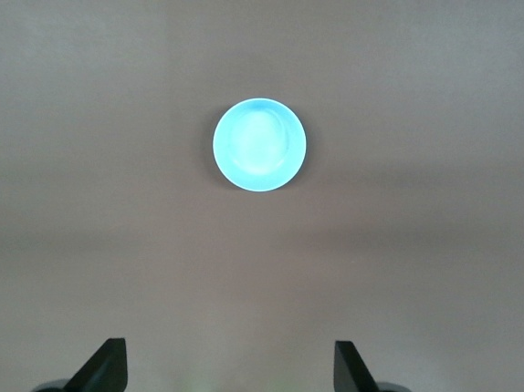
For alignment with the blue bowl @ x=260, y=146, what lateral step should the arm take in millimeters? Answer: right by 19 millimeters
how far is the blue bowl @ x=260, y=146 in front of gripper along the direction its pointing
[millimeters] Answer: roughly 351 millimeters
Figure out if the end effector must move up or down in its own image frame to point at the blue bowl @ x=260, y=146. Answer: up
